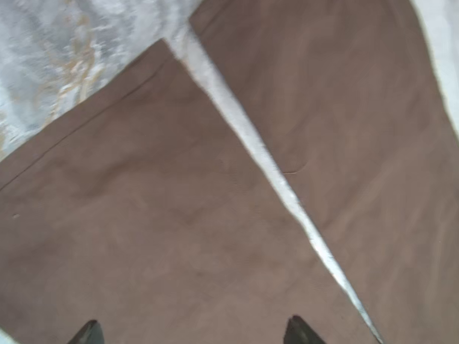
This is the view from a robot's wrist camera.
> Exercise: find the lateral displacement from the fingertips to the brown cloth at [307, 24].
Just about 110 mm right.
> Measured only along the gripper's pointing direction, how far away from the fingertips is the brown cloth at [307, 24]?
About 211 mm, forward only.
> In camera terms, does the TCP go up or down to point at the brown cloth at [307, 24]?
Move the hand up.
